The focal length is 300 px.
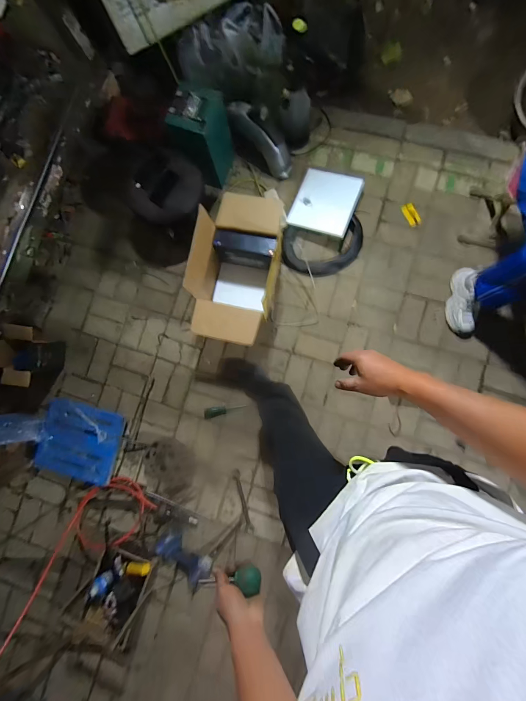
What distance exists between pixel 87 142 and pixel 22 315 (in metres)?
0.81

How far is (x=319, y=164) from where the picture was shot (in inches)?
54.04

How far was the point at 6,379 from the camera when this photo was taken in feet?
3.90

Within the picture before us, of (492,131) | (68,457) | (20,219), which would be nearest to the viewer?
(20,219)

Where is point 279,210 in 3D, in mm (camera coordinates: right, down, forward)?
(69, -578, 1217)

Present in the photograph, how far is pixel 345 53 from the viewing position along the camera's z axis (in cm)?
140.0

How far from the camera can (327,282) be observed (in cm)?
128.3

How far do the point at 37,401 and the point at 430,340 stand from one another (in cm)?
169.1

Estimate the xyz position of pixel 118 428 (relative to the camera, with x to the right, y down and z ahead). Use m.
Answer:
(-0.624, 0.337, 1.276)

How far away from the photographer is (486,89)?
1.52 m

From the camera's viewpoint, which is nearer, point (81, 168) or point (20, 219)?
point (20, 219)

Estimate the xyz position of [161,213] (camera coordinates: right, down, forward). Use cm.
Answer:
(-40.6, -55.3, 118.9)

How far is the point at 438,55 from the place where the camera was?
1337 millimetres

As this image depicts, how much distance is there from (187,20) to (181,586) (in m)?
2.19

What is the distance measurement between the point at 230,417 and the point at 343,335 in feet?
1.99

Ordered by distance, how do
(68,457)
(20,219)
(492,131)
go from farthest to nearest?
(492,131) → (68,457) → (20,219)

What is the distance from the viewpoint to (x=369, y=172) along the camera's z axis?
4.380ft

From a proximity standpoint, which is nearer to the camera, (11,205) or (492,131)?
(11,205)

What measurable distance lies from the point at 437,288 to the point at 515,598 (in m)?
1.27

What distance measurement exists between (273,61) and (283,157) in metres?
0.37

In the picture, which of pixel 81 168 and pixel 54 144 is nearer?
pixel 54 144

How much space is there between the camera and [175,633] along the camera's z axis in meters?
1.22

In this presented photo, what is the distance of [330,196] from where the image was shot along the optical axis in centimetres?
126.8
